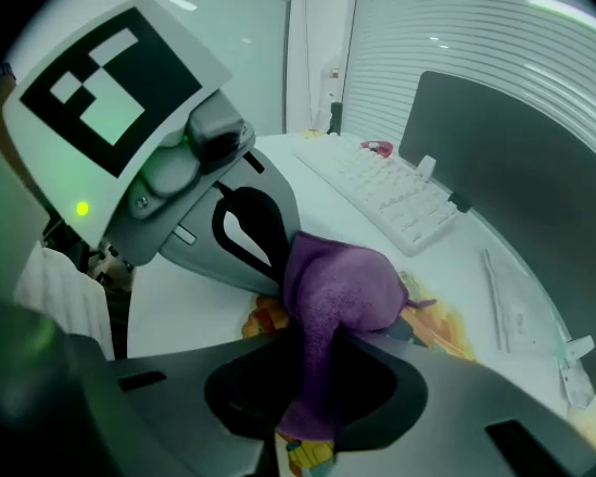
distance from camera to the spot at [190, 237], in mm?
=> The camera is 87 mm from the spot at [190, 237].
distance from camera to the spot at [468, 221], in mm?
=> The camera is 230 mm from the spot at [468, 221].
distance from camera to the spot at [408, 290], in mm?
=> The camera is 145 mm from the spot at [408, 290].
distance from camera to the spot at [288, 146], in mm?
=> The camera is 440 mm from the spot at [288, 146].
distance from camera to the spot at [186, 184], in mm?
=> The camera is 72 mm from the spot at [186, 184].
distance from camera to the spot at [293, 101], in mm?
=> The camera is 1302 mm from the spot at [293, 101].
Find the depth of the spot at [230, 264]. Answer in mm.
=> Estimated at 104 mm.
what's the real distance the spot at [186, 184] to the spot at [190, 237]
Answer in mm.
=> Estimated: 30 mm.
